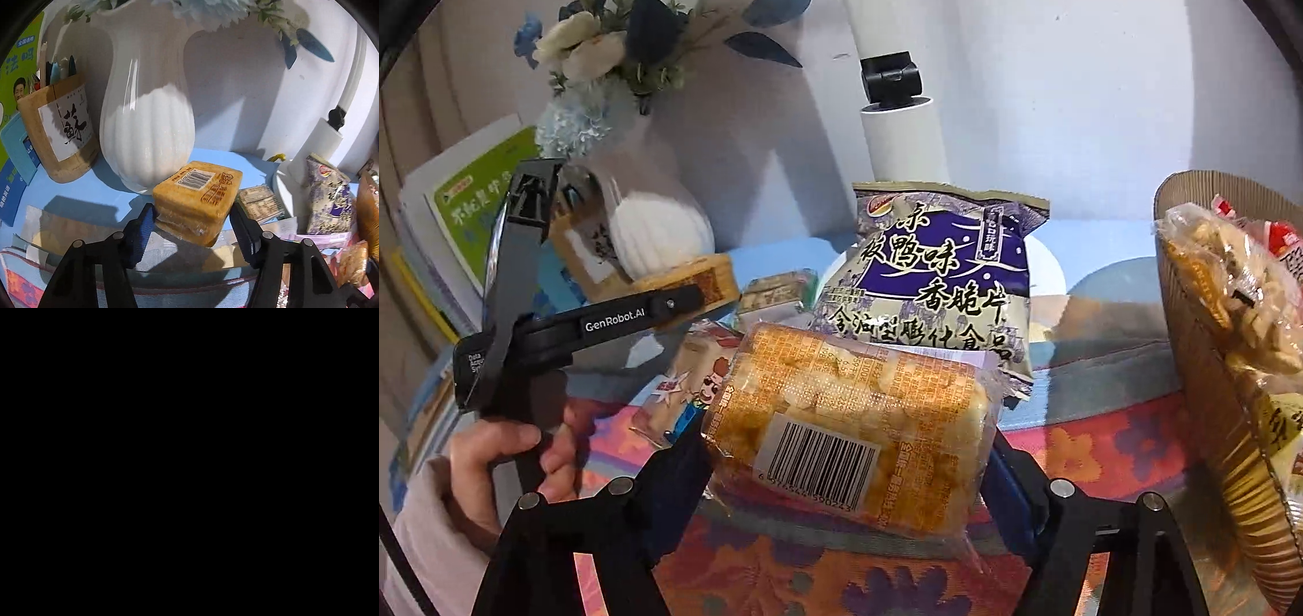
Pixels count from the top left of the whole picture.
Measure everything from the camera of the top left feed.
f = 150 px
The flat golden cracker pack seen at column 198, row 190 has a depth from the camera of 4.0 inches.
Relative to the camera, the small green-edged snack pack seen at column 260, row 204 sits at a depth of 5.5 inches.
The actual distance between the small green-edged snack pack seen at column 260, row 204 and the white plate seen at column 282, row 187 is close to 2.1 inches.
The vector from the white vase seen at column 145, row 132 to the flat golden cracker pack seen at column 198, row 190 has a length of 2.1 inches.
